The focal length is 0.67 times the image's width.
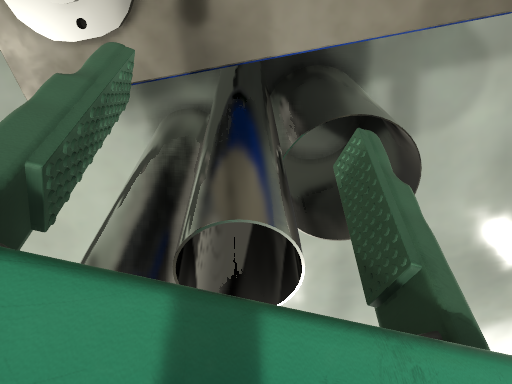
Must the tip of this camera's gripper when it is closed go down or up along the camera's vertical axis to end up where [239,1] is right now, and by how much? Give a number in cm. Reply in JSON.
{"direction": "up", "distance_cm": 18.9}

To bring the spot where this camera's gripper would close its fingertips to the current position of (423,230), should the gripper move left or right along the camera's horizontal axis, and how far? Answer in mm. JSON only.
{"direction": "right", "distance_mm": 54}

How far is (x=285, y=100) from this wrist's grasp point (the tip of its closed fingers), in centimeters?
66.2

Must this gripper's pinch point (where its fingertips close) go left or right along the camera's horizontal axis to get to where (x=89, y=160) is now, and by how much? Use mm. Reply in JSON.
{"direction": "left", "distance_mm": 45}

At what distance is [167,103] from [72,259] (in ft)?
2.228

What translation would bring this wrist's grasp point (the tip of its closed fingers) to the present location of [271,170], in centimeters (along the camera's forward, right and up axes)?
(20.7, 2.0, -1.1)

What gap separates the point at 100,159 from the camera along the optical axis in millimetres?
1012

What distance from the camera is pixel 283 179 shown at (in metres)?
0.360

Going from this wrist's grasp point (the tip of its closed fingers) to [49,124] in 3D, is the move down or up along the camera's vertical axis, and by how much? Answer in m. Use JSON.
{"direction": "down", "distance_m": 0.017}

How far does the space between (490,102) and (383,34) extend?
28.24 inches

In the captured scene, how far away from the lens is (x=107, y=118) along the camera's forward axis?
11.0cm

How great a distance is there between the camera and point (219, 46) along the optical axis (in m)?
0.430

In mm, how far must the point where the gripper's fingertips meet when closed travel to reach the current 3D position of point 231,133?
267

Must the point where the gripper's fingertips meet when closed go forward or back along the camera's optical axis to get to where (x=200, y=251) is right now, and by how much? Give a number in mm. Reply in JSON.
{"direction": "forward", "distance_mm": 217}

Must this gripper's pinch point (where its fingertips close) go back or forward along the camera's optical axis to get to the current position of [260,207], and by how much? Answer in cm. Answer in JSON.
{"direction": "forward", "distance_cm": 13.8}

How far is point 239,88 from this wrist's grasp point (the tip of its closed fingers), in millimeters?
445

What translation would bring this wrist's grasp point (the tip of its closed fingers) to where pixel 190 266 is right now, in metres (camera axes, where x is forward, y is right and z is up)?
(0.186, -0.058, -0.103)

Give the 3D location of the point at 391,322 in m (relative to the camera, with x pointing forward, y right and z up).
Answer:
(0.097, 0.038, -0.036)

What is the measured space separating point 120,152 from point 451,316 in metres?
1.029

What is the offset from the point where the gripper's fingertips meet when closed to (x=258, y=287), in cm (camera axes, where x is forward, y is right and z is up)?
(19.9, 0.7, -12.7)
